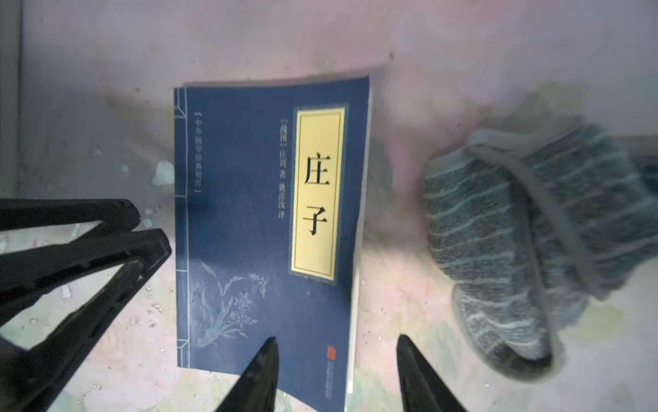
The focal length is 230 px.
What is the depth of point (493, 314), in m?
0.141
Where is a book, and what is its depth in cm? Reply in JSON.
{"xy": [270, 145], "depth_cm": 14.4}
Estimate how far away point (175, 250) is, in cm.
16.7
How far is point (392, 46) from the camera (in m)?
0.148
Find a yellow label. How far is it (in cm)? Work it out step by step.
Pixel: (318, 153)
Edge pixels: (294, 192), (339, 194)
Apparent span = sqrt((339 - 294)**2 + (194 - 192)**2) = 45 px
Actual span ~ 2.8 cm
Depth = focal length * actual span / apparent span = 230 * 2.8 / 45 = 14.3 cm
